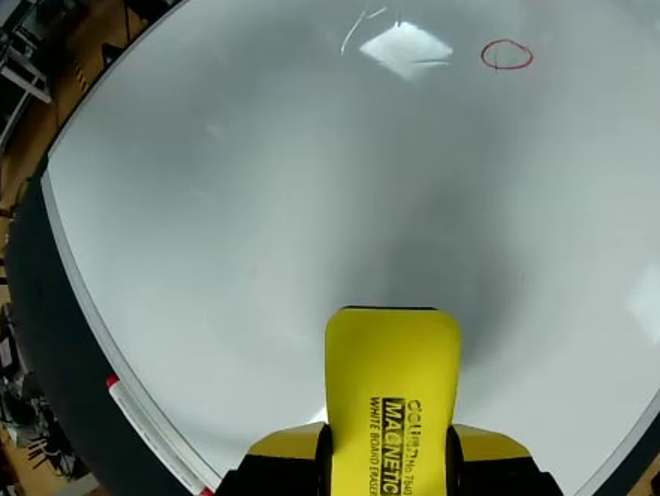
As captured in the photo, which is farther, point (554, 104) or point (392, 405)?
point (554, 104)

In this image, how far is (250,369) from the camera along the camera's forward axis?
0.167 metres

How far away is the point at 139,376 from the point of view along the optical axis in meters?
0.181

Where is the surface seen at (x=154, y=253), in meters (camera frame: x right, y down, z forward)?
(-0.120, 0.000, 0.191)

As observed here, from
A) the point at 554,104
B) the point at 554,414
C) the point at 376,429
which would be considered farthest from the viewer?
the point at 554,104

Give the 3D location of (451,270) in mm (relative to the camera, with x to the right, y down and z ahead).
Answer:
(63, 11, 157)

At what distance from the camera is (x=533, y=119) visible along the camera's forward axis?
0.531 feet

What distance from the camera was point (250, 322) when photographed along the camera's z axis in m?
0.171

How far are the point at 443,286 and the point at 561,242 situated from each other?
7.9cm

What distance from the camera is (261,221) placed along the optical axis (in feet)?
0.588

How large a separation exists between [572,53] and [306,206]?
248mm

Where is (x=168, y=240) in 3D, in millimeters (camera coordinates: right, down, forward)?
(-108, -8, 190)

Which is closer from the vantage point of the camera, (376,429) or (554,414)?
(376,429)

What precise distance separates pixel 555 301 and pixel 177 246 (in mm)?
232

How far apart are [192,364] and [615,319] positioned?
0.268 m

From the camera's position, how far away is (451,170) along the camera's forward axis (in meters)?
0.165

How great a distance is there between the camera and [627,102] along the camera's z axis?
15.1cm

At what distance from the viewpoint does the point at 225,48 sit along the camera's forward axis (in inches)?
8.45

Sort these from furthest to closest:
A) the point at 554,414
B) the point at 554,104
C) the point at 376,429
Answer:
the point at 554,104
the point at 554,414
the point at 376,429

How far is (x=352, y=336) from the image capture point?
108 mm

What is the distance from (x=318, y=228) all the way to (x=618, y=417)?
233mm

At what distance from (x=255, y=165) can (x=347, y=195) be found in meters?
0.062

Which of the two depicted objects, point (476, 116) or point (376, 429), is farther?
point (476, 116)
